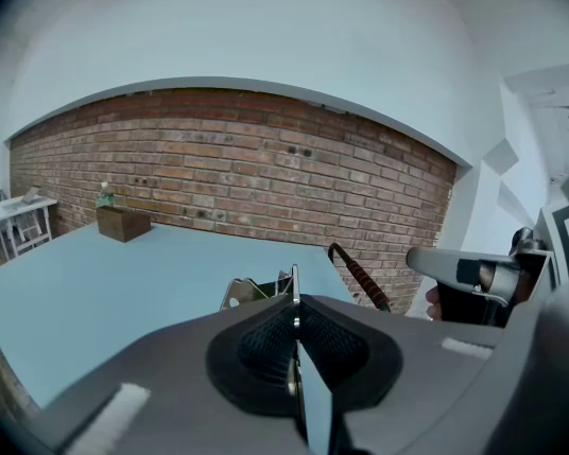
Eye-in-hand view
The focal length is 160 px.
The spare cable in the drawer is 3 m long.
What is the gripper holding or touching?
It seems to be touching a metallic object
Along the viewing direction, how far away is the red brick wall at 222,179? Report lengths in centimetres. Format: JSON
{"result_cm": 68.6}
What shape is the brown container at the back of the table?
A rectangular box
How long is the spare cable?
The spare cable is 3 m long.
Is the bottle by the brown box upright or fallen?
Upright
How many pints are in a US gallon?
Eight pints
